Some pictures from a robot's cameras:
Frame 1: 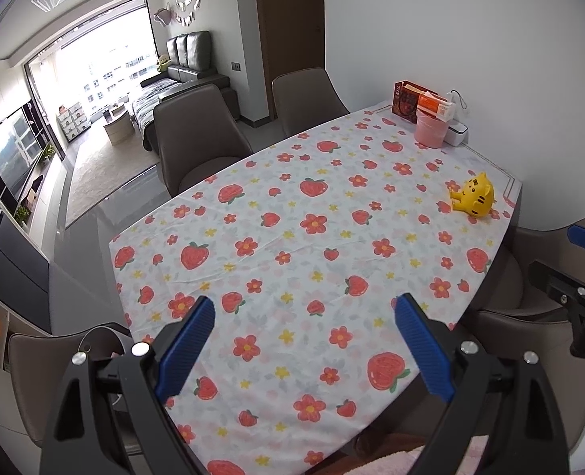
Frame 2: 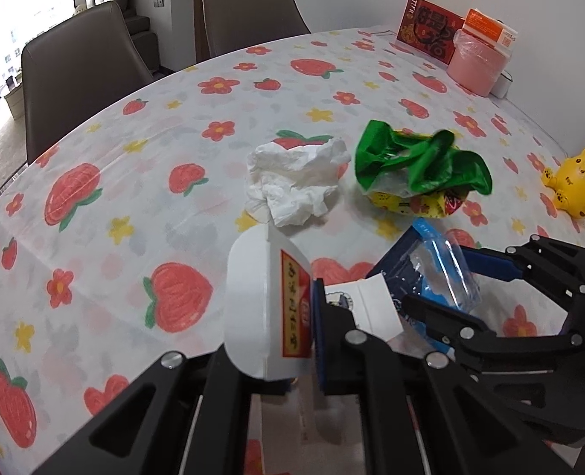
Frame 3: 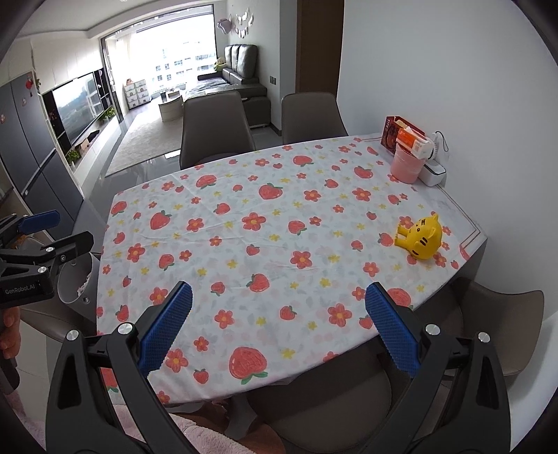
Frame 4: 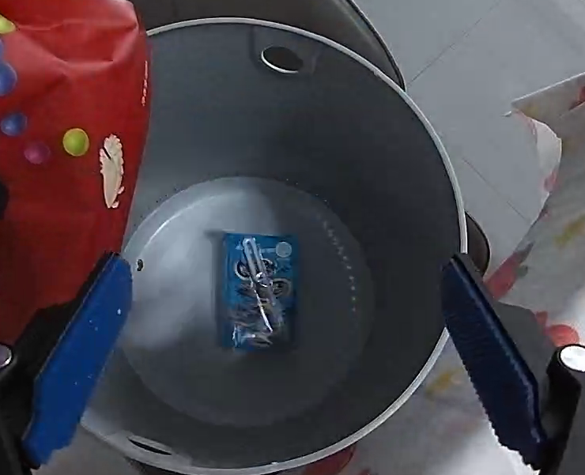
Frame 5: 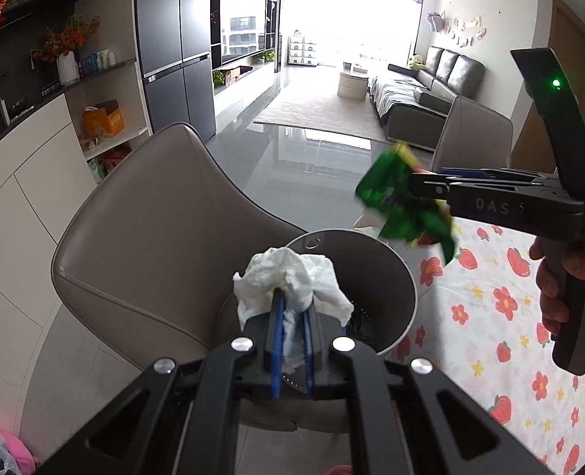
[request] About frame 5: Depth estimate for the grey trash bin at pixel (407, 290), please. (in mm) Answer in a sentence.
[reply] I'd estimate 352mm.
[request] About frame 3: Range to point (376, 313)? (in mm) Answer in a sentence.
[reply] The depth is 102mm.
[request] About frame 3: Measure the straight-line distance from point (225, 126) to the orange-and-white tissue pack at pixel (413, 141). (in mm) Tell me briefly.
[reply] Roughly 1083mm in a straight line.
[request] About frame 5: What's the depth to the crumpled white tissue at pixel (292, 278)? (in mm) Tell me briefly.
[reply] 107mm or so.
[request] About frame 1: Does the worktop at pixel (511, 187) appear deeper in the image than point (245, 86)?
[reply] no
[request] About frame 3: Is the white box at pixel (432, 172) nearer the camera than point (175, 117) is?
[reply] yes
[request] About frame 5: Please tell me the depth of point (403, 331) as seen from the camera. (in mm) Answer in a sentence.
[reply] Its depth is about 306mm.
